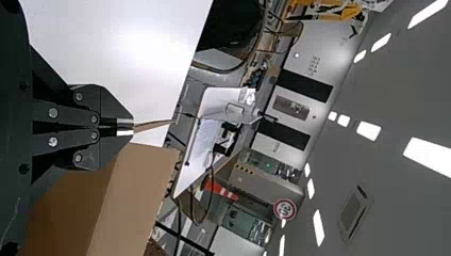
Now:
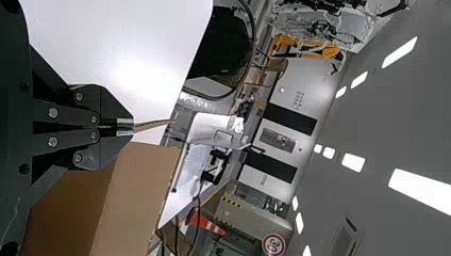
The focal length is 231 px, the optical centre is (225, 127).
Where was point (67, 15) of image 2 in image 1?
[65, 12]
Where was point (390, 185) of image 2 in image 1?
[405, 153]
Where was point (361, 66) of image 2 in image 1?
[383, 27]
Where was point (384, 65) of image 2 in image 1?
[410, 25]
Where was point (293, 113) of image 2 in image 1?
[307, 80]
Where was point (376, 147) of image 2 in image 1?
[393, 115]
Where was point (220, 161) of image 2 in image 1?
[232, 134]
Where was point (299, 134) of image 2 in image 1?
[313, 102]
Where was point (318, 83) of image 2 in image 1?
[335, 48]
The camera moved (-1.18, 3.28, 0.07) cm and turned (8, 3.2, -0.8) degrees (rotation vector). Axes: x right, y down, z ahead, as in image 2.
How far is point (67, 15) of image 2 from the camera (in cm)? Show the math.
Match in image 1: (65, 12)
Lens distortion: small
Without the rotation = (65, 12) rotated by (-8, -3.2, 0.8) degrees = (57, 44)
Parallax in y = 44 - 15 = 29 px
Pixels from centre = 44 - 127 = -83 px
Depth = (focal length · move down - pixels from centre · move ahead) / parallax = (231 · 3.28 - (-83) · 0.07) / 29 = (757.68 - (-5.81)) / 29 = 763.49 / 29 = 26.3 cm
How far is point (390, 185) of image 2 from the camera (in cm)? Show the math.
Match in image 1: (405, 153)
Lens distortion: small
Without the rotation = (405, 153) rotated by (-8, -3.2, 0.8) degrees = (389, 187)
Parallax in y = 187 - 185 = 2 px, too small to triangulate
Depth by eye ≈ 309.5 cm
